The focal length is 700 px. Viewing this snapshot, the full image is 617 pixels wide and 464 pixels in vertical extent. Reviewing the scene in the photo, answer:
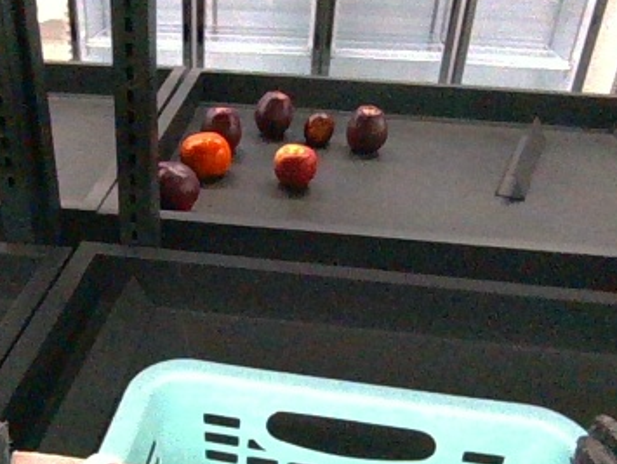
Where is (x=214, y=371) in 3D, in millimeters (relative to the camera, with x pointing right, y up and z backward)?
(-61, -91, -443)

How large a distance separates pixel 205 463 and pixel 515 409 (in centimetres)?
20.9

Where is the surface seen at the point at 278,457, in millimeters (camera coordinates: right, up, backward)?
(-20, -153, -460)

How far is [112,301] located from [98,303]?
0.019m

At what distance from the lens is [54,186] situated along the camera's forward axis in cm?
86.4

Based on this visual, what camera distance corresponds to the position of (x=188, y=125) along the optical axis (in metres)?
1.457

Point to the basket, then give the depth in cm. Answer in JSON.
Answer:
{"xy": [400, 417], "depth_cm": 42.9}

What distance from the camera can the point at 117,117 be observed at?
0.762 metres

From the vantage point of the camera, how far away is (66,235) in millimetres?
910

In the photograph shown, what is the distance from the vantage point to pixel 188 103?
145.1 cm

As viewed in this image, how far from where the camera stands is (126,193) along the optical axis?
0.811 m

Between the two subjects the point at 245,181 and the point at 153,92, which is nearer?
the point at 153,92

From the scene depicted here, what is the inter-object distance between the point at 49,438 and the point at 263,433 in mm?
257

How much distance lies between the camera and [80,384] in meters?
0.672

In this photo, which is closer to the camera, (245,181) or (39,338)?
(39,338)

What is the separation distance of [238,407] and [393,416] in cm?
9.9

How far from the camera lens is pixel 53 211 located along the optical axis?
2.842 ft
